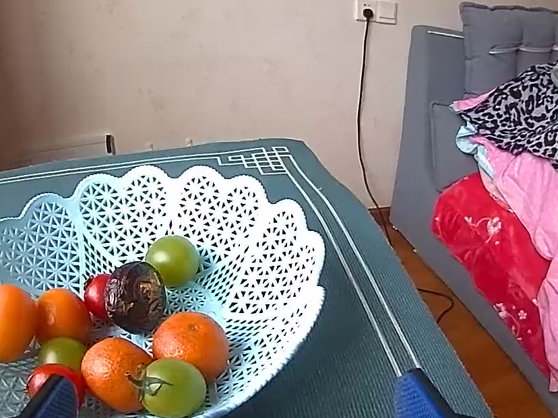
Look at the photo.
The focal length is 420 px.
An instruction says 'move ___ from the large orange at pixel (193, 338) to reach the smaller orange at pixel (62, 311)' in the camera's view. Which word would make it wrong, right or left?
right
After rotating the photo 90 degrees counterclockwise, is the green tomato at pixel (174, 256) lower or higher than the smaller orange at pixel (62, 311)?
higher
